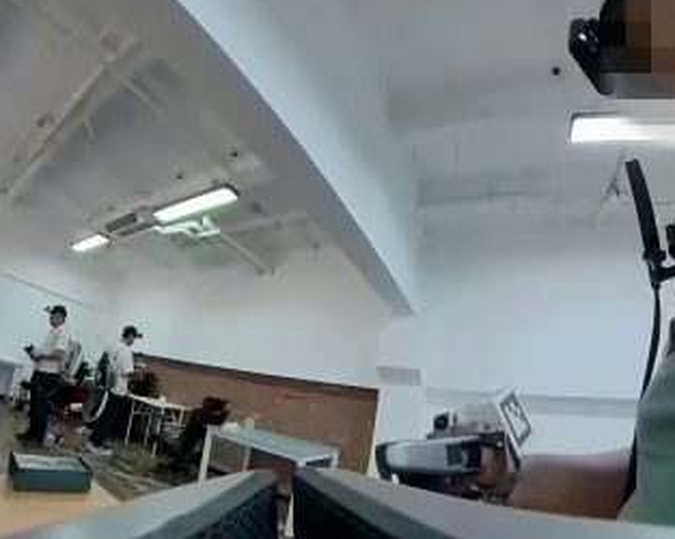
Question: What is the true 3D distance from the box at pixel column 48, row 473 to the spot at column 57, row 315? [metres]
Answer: I'd say 3.383 metres.

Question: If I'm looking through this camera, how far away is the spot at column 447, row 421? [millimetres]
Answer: The depth is 344 millimetres.

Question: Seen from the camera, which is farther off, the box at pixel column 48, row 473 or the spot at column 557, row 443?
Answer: My answer is the spot at column 557, row 443.

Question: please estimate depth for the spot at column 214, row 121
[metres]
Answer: Its depth is about 2.720 metres.

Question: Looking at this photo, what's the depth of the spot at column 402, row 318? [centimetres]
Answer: Looks like 306.0 centimetres.

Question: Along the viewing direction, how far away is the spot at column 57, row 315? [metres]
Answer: 2.921 metres.

